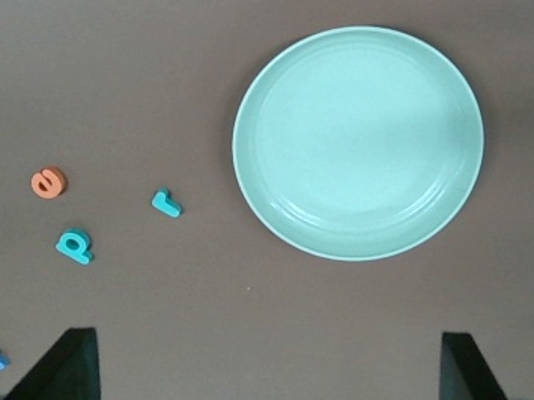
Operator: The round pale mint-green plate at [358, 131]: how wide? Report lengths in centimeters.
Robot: 19.7 cm
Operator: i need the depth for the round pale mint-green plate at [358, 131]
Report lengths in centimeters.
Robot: 48.0 cm
